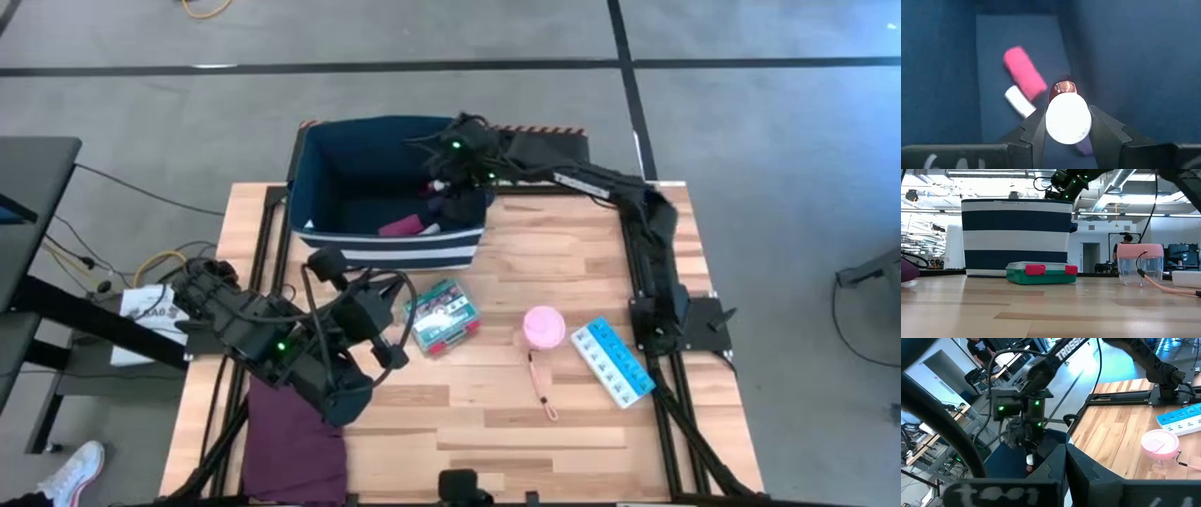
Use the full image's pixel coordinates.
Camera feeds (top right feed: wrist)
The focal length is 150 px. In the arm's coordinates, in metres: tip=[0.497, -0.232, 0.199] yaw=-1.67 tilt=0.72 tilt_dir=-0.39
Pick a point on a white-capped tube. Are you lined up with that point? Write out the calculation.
White-capped tube: pixel (1068, 117)
Where the gripper would land if lowered vertically: (1066, 110)
Offset right in the picture ≈ -0.005 m
Offset up in the picture ≈ -0.008 m
Picture right, in the arm's axes = (cos(yaw), sin(yaw)) = (cos(-1.67), sin(-1.67)) = (-0.099, -0.995)
Picture up, in the arm's axes = (-sin(yaw), cos(yaw)) = (0.995, -0.099)
Move = offset right × picture right + offset up × picture up = -0.005 × (-0.099, -0.995) + (-0.008) × (0.995, -0.099) = (-0.007, 0.006) m
Target = tip + move = (0.497, -0.232) + (-0.007, 0.006) = (0.490, -0.226) m
Distance to move = √((-0.007)² + 0.006²) = 0.009 m
Lined up (within 0.02 m)? 0.009 < 0.02, so yes
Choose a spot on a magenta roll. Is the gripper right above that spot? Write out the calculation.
Magenta roll: pixel (1024, 72)
Where the gripper would land if lowered vertically: (1066, 110)
Offset right in the picture ≈ -0.024 m
Offset up in the picture ≈ 0.095 m
Picture right, in the arm's axes = (cos(yaw), sin(yaw)) = (cos(-1.67), sin(-1.67)) = (-0.099, -0.995)
Picture up, in the arm's axes = (-sin(yaw), cos(yaw)) = (0.995, -0.099)
Move = offset right × picture right + offset up × picture up = -0.024 × (-0.099, -0.995) + 0.095 × (0.995, -0.099) = (0.097, 0.014) m
Target = tip + move = (0.497, -0.232) + (0.097, 0.014) = (0.594, -0.218) m
Distance to move = √(0.097² + 0.014²) = 0.098 m
Lined up (within 0.02 m)? 0.098 ≥ 0.02, so no
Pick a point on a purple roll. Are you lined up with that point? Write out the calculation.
Purple roll: pixel (1083, 146)
Where the gripper would land if lowered vertically: (1066, 110)
Offset right in the picture ≈ 0.082 m
Offset up in the picture ≈ -0.033 m
Picture right, in the arm's axes = (cos(yaw), sin(yaw)) = (cos(-1.67), sin(-1.67)) = (-0.099, -0.995)
Picture up, in the arm's axes = (-sin(yaw), cos(yaw)) = (0.995, -0.099)
Move = offset right × picture right + offset up × picture up = 0.082 × (-0.099, -0.995) + (-0.033) × (0.995, -0.099) = (-0.041, -0.078) m
Target = tip + move = (0.497, -0.232) + (-0.041, -0.078) = (0.456, -0.310) m
Distance to move = √((-0.041)² + (-0.078)²) = 0.088 m
Lined up (within 0.02 m)? 0.088 ≥ 0.02, so no
